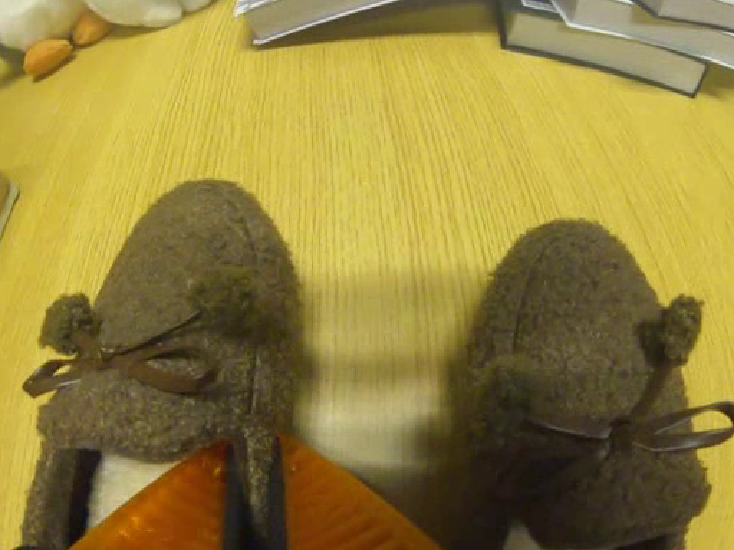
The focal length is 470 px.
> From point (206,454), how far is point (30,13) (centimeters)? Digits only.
43.7
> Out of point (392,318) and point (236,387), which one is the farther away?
point (392,318)
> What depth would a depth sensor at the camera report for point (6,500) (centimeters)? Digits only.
15.6
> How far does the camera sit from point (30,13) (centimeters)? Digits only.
27.5
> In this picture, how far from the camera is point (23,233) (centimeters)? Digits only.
24.4
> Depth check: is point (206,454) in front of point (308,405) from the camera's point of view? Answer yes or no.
Yes.
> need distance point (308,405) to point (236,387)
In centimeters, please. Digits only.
6.4
